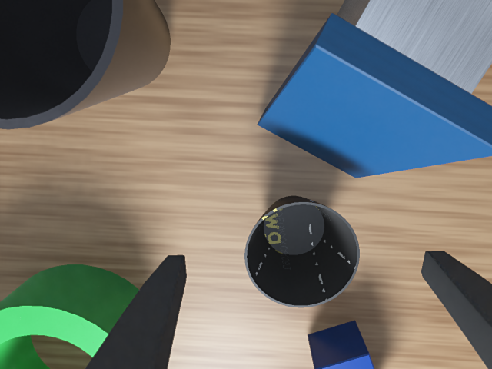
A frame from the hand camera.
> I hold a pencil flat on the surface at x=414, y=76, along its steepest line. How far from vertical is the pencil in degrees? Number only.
71
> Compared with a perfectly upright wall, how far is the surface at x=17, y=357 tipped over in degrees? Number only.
0
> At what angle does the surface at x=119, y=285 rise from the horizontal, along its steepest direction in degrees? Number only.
90
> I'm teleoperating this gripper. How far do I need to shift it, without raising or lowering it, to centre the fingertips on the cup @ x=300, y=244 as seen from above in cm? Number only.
0.9
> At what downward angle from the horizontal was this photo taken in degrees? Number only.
76
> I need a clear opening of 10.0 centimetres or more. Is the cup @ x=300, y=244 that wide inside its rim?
Nope
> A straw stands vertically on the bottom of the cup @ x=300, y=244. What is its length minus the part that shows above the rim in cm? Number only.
4.1
